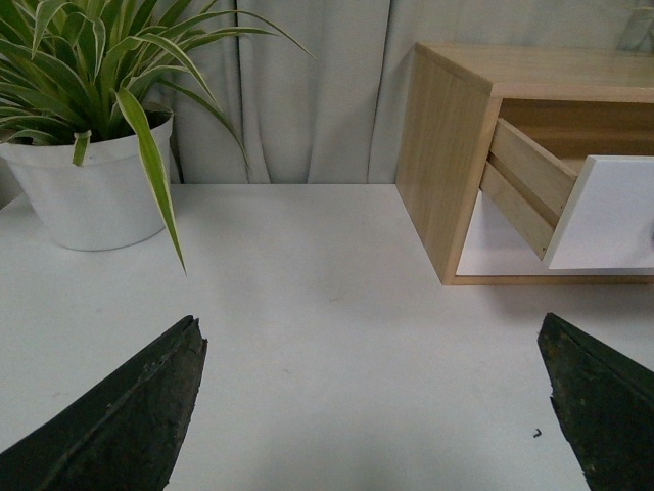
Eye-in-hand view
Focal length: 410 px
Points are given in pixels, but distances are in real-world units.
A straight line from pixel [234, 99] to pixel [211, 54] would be 6.1 cm long.
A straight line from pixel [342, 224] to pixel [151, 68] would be 28.8 cm long.
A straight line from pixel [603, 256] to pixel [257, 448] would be 26.9 cm long.
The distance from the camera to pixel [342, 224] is 55.1 cm.
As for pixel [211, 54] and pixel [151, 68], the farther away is pixel [211, 54].
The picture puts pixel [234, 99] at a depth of 55.5 cm.
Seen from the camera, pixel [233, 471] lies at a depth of 26.5 cm.
